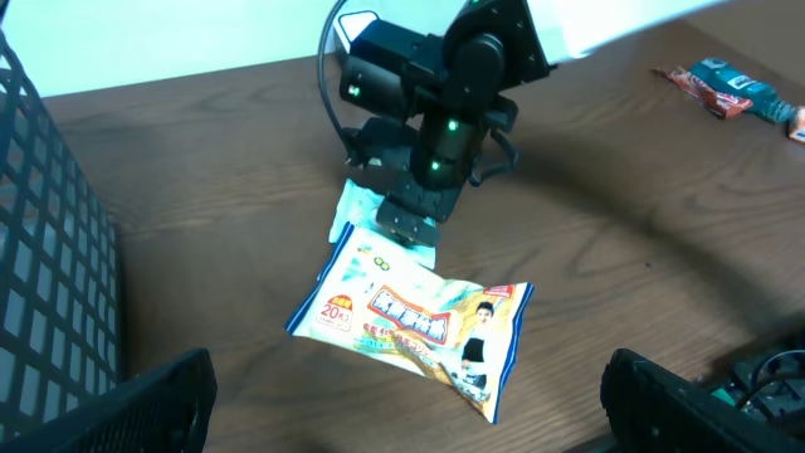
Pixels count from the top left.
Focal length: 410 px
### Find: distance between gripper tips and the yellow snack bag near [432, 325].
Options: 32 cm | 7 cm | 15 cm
32 cm

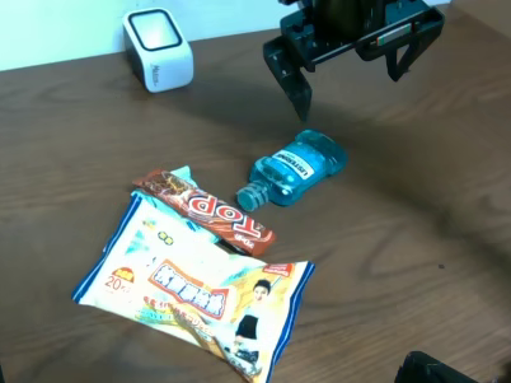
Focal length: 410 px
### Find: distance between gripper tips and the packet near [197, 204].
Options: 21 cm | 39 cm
39 cm

